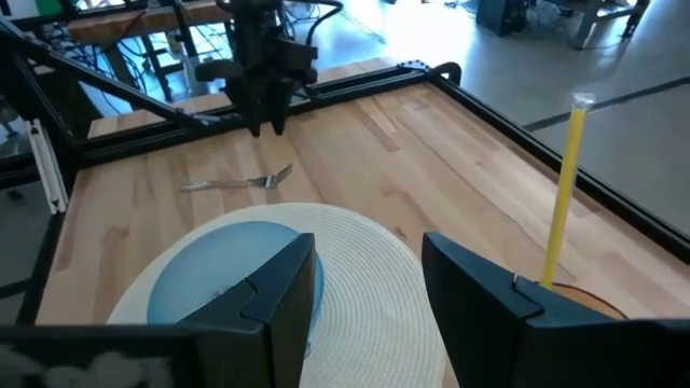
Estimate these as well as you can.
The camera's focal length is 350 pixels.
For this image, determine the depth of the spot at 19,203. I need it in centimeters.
55.5 centimeters
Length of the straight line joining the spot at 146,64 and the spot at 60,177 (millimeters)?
2367 millimeters
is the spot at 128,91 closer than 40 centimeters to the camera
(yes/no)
no
